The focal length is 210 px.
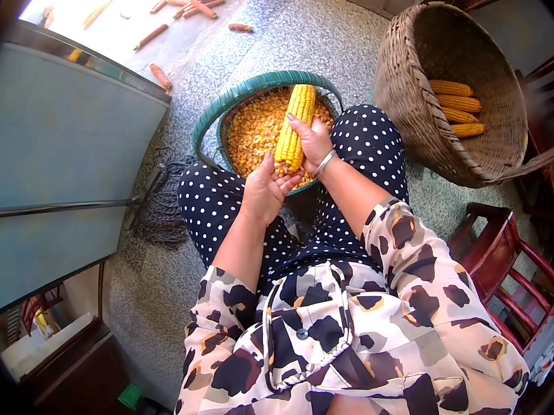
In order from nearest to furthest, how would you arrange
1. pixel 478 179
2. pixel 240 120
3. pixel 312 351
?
pixel 312 351, pixel 478 179, pixel 240 120

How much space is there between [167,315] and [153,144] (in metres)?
0.795

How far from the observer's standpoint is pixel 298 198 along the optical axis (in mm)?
737

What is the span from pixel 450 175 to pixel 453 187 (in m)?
0.475

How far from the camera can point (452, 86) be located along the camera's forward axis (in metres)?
0.479

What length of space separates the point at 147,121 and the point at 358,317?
2.761ft

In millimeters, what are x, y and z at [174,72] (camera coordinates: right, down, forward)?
(-451, -573, 701)

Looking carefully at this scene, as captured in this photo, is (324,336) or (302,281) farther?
(302,281)

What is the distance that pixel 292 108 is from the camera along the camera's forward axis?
353mm

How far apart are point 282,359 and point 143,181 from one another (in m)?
0.873

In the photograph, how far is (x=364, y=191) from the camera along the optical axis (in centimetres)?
29.0

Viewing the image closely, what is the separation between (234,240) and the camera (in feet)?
1.068

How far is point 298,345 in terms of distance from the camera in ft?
0.589

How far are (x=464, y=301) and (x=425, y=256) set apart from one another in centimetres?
8.7

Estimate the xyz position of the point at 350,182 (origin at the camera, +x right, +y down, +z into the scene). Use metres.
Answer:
(0.108, -0.037, 0.301)

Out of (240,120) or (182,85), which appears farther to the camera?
(182,85)

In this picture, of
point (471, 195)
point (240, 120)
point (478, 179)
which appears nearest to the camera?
point (478, 179)

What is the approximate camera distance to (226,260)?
312 mm

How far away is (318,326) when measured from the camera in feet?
0.623

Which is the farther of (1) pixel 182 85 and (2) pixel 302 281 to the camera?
(1) pixel 182 85

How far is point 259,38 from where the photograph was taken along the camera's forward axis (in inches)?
25.43

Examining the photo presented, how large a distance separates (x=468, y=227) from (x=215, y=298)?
96.7 cm

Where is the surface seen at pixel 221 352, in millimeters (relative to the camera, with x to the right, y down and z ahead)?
(-74, 186, 221)
